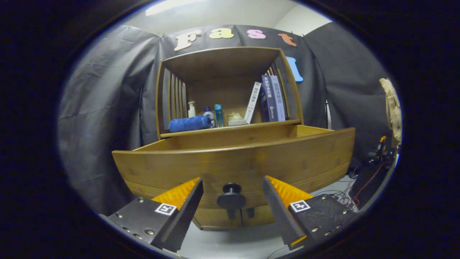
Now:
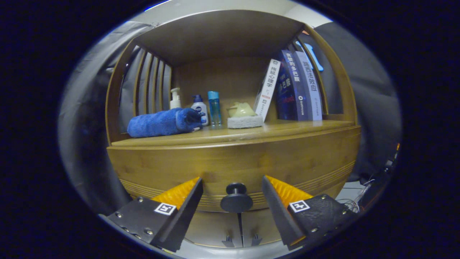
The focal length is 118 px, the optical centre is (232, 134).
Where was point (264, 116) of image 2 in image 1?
[249, 119]
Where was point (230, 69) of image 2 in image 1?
[228, 87]
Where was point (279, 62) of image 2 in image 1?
[260, 84]
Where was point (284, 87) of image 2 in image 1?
[263, 100]
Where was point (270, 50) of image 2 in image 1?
[255, 72]
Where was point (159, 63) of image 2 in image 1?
[178, 81]
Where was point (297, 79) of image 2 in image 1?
[270, 95]
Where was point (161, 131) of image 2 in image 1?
[194, 128]
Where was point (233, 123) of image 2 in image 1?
[230, 123]
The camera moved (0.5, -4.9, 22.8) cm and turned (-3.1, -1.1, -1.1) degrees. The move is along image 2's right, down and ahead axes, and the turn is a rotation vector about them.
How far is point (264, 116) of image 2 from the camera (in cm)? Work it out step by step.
Match in image 1: (249, 119)
Lens distortion: small
Without the rotation = (249, 119) rotated by (3.1, 1.1, 1.1) degrees = (252, 113)
Parallax in x = 252 − 264 = -12 px
Pixels from centre = 252 − 232 = 20 px
Depth = (focal length × move right − pixels from centre × move ahead) / parallax = (118 × 0.5 − 20 × 22.8) / (-12) = (59 − 456) / (-12) = -397 / (-12) = 33.1 cm
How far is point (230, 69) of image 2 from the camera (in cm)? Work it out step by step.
Match in image 1: (228, 87)
Lens distortion: too large to triangulate
Depth by eye ≈ 45.9 cm
